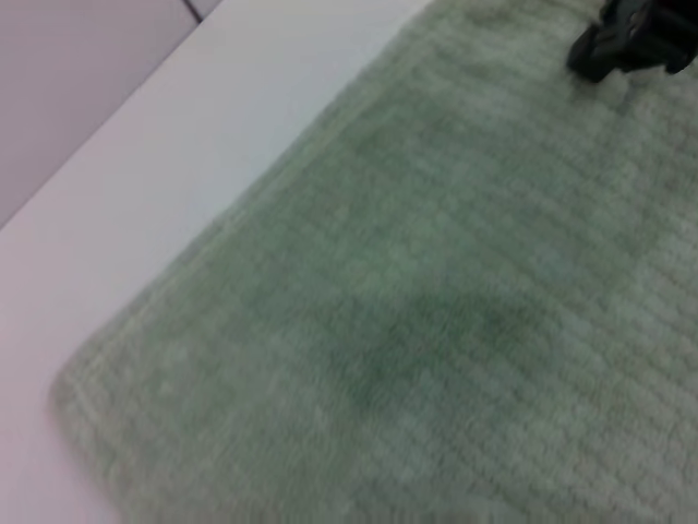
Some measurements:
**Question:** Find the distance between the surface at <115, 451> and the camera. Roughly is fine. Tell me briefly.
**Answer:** The depth is 33 cm.

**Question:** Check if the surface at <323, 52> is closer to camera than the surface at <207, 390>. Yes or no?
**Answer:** No

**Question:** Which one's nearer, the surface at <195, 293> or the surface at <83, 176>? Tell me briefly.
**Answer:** The surface at <195, 293> is closest.

